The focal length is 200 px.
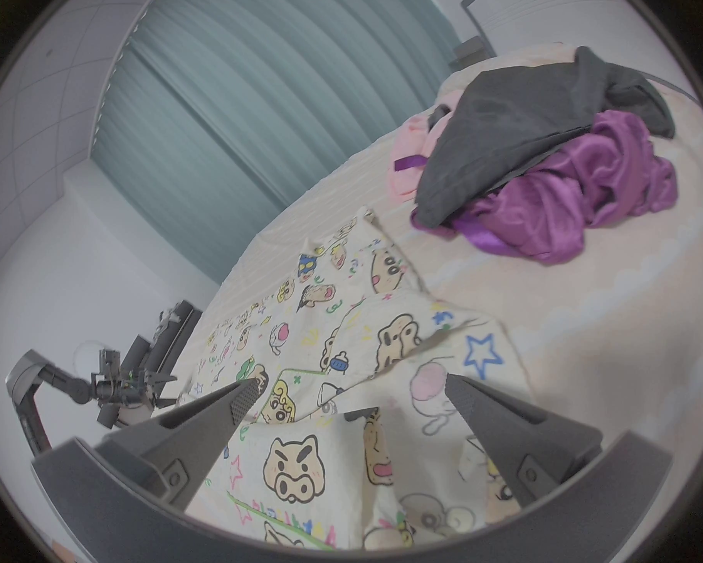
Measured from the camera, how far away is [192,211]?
153.2 cm

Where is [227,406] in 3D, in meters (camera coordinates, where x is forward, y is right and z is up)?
(0.061, -0.047, -0.048)

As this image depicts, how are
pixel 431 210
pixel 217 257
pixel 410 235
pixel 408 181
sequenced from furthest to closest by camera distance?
pixel 217 257 → pixel 408 181 → pixel 410 235 → pixel 431 210

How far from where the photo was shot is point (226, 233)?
1.711 meters

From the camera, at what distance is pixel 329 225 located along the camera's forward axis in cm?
42.1

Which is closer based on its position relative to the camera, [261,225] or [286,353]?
[286,353]

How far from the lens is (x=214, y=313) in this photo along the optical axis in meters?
0.658

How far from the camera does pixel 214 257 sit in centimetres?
192.2

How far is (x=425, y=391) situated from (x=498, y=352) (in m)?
0.048

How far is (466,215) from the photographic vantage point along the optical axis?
15.0cm

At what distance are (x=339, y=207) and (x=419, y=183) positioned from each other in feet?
1.030

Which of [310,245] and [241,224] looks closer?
[310,245]

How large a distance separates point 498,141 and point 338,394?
0.253 meters

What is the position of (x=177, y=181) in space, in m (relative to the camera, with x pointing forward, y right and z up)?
(1.314, -1.572, 0.911)

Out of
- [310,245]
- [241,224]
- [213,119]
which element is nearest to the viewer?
[310,245]

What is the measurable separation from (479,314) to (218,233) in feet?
7.137

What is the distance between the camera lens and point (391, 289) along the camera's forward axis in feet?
0.552

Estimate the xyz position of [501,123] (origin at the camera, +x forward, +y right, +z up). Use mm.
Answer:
(140, 154, 160)

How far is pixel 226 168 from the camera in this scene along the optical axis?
4.293 ft

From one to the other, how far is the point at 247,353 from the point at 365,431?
9.75 inches

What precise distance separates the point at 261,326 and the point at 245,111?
1.595 meters

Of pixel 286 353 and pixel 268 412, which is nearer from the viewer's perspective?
pixel 268 412

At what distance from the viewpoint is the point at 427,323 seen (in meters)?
0.117
